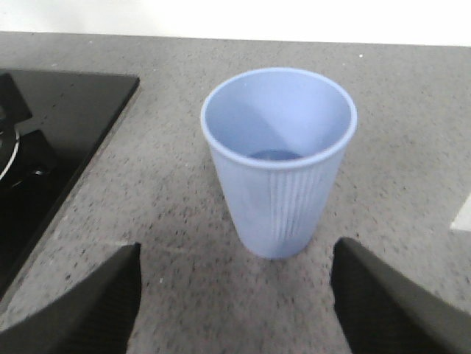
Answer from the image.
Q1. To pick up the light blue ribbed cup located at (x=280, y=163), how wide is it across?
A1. Probably around 7.4 centimetres.

